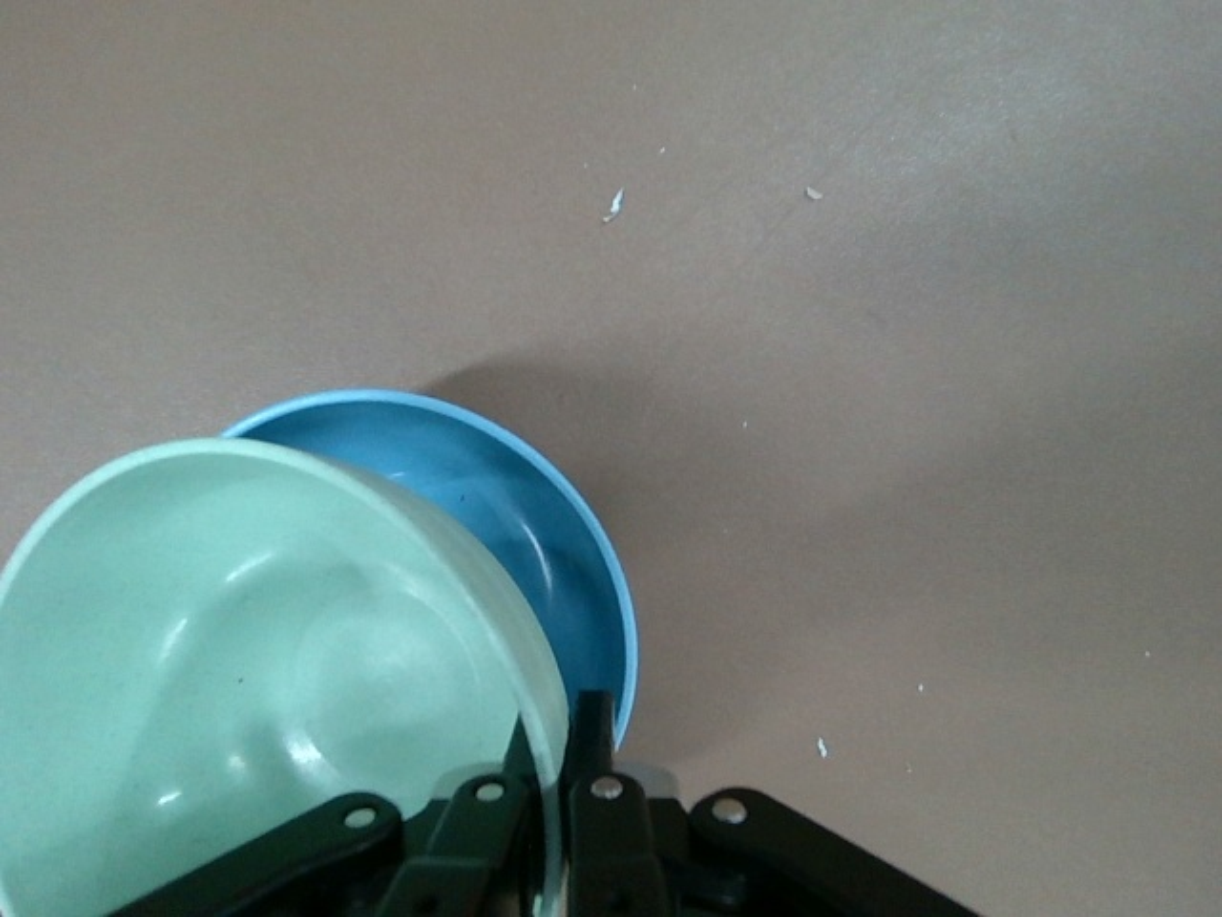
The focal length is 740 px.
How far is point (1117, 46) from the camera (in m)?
0.20
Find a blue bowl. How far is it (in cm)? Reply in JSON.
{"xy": [516, 533], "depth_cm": 22.4}
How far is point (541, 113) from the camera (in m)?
0.21
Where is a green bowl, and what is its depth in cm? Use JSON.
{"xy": [247, 648], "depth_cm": 19.0}
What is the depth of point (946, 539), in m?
0.23
